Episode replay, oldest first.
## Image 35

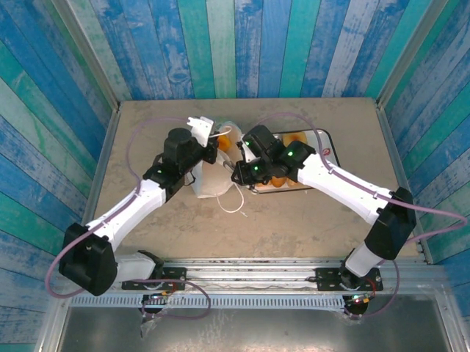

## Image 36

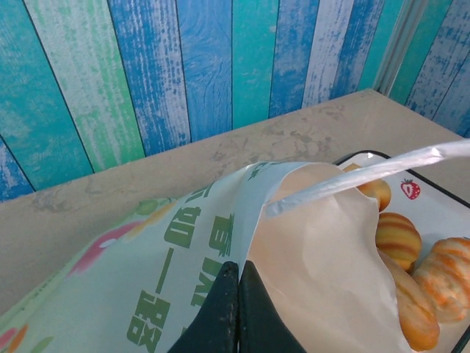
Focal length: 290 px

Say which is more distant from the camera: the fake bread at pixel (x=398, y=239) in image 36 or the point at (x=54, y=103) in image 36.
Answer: the point at (x=54, y=103) in image 36
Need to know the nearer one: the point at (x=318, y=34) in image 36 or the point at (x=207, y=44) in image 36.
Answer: the point at (x=207, y=44) in image 36
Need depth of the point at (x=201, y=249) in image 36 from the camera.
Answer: 13.4 cm
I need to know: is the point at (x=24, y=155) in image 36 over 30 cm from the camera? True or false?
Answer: true
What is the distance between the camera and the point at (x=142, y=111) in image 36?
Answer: 49.4 cm
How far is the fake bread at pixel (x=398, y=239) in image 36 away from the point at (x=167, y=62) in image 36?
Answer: 42.5 cm
